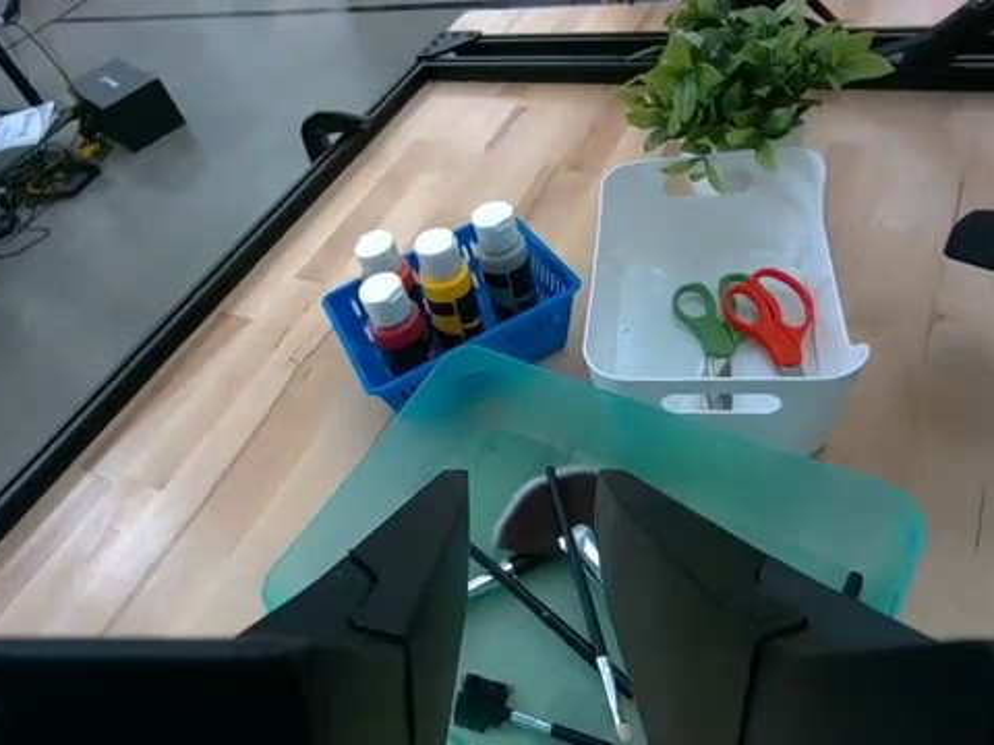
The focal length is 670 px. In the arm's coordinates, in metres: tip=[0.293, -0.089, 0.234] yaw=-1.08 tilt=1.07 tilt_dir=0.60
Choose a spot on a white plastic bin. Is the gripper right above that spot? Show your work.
White plastic bin: pixel (723, 404)
Going straight down, the gripper lands: below the image
Gap right in the image ≈ 0.080 m
Gap up in the image ≈ 0.162 m
Image right, in the arm's axes = (cos(yaw), sin(yaw)) = (cos(-1.08), sin(-1.08)) = (0.471, -0.882)
Image up, in the arm's axes = (-sin(yaw), cos(yaw)) = (0.882, 0.471)
Move = gap right × image right + gap up × image up = 0.080 × (0.471, -0.882) + 0.162 × (0.882, 0.471) = (0.181, 0.006) m
Target = tip + move = (0.293, -0.089) + (0.181, 0.006) = (0.474, -0.083) m
Length of the move = √(0.181² + 0.006²) = 0.181 m
Lined up (within 0.02 m)? 0.181 ≥ 0.02, so no
